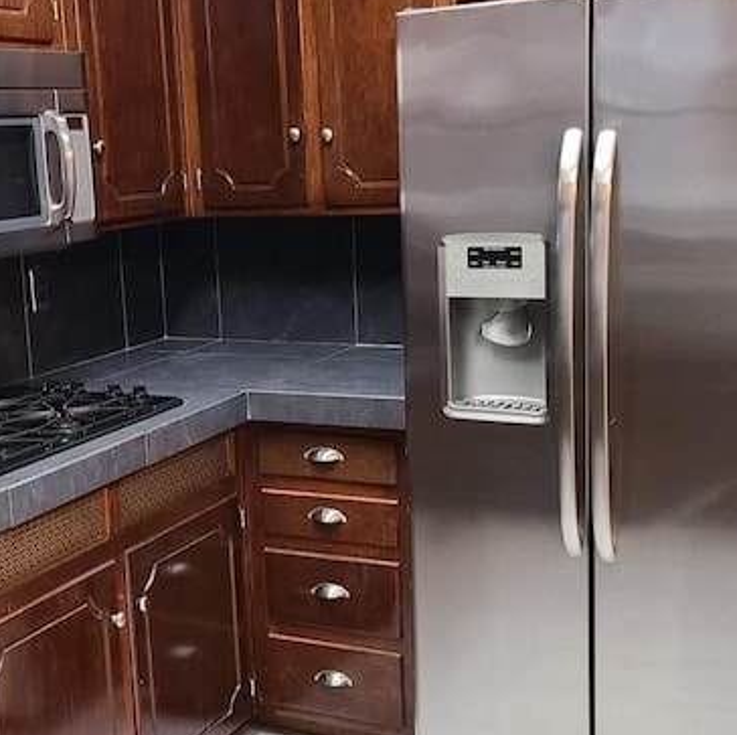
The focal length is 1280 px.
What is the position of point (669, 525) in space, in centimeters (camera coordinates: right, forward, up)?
(57, 248, -30)

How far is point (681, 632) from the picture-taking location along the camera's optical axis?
2.51 metres

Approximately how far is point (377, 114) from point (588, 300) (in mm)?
980

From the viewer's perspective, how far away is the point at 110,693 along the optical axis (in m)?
2.66

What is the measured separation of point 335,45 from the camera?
321cm

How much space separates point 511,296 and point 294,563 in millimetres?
994

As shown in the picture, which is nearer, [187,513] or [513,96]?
[513,96]

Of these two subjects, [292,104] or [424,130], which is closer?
[424,130]

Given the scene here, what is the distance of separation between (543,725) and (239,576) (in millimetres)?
869

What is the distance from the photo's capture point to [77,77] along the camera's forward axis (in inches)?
114

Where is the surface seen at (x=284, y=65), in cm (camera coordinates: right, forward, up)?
(-21, 328, 76)

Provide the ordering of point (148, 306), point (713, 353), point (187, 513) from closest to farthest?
point (713, 353), point (187, 513), point (148, 306)

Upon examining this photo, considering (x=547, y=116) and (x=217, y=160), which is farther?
(x=217, y=160)

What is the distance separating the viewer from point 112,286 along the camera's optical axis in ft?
12.0

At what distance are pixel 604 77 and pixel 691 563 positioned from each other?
92 centimetres

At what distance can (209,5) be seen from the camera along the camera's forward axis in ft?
11.0

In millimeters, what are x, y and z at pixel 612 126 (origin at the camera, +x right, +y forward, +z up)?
(444, 2398, 439)

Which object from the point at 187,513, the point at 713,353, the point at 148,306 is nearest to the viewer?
the point at 713,353

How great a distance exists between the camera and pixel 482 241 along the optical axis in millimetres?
2538

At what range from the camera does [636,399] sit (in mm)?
2462

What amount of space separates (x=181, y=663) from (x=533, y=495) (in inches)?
36.9

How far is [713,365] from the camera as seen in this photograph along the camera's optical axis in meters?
2.41

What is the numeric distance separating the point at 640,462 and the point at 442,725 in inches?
29.6
